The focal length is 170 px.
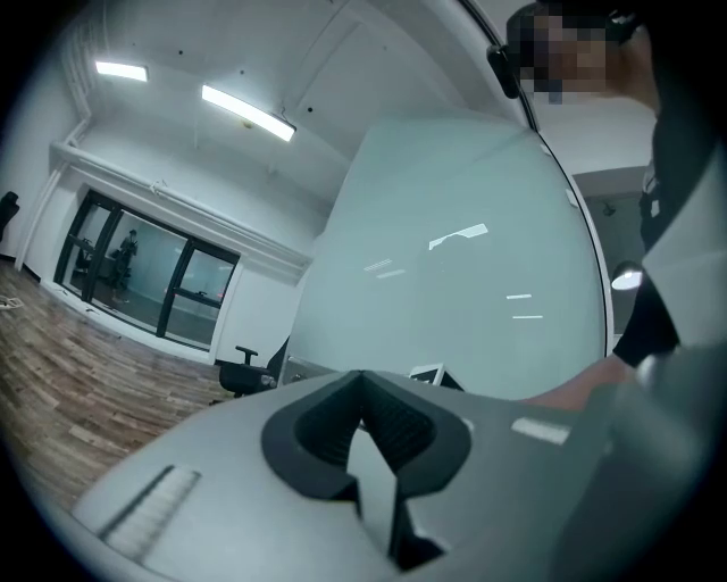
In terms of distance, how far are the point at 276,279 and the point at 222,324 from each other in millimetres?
1108

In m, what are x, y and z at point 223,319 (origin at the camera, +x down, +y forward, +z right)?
(0.459, 2.113, -2.074)

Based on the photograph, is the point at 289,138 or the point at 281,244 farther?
the point at 281,244

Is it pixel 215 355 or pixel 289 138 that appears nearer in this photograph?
pixel 289 138

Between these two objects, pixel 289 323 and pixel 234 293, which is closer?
pixel 234 293

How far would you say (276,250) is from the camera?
252.5cm

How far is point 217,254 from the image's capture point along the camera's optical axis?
87.52 inches

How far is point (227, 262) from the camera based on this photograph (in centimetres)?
233.3

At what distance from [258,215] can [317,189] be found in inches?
43.14

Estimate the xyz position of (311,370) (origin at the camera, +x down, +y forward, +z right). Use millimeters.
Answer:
(172, 337, -109)

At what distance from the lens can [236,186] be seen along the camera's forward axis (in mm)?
2055

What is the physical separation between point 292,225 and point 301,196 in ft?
2.007

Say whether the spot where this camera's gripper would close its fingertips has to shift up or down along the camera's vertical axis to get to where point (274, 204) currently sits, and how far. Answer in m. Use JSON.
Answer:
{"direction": "up", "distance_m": 1.443}

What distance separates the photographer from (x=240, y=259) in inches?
91.43

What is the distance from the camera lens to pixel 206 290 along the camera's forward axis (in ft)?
7.057

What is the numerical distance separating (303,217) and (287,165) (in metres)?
0.905

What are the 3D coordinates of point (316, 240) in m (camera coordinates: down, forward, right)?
(-0.831, 2.801, -0.793)

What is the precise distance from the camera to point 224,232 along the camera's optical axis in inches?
82.27

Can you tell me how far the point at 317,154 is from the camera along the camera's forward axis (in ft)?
6.658

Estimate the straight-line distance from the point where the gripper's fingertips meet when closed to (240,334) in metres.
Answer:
2.922

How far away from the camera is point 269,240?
7.453 feet

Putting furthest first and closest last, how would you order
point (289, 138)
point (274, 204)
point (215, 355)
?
point (274, 204) > point (215, 355) > point (289, 138)

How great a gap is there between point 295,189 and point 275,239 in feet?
3.595

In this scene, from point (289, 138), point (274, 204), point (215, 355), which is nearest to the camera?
point (289, 138)

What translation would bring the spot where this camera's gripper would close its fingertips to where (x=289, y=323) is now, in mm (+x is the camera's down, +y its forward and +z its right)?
(525, 2618, -1253)

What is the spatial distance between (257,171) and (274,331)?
267.2cm
